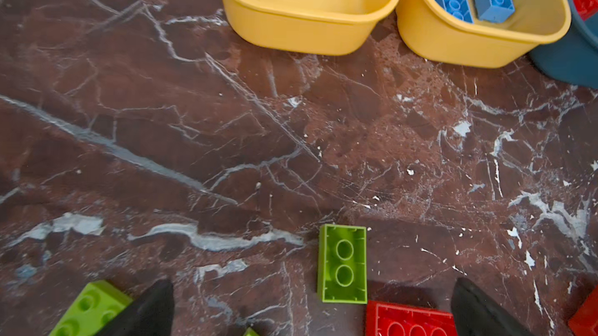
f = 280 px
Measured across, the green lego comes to 36 millimetres.
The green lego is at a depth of 207 millimetres.
